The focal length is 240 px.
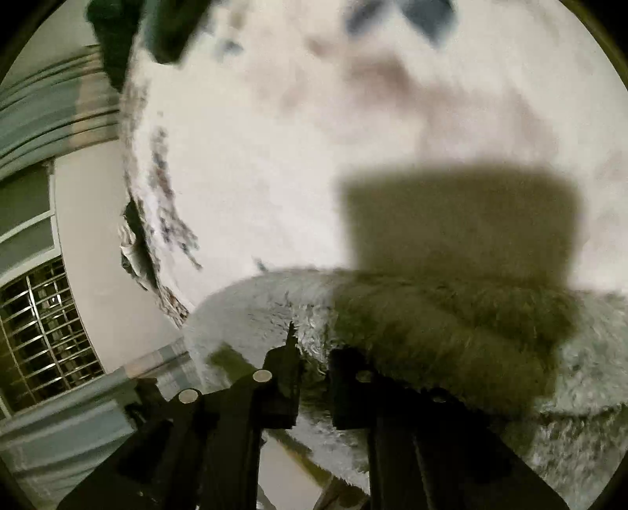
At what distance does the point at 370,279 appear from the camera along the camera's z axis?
0.321 ft

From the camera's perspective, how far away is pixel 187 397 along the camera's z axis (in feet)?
0.225

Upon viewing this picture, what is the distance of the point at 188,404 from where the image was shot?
6.5 centimetres

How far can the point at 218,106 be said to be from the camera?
0.386ft

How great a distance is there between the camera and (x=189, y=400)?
68 mm

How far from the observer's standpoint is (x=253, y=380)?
7.7 centimetres
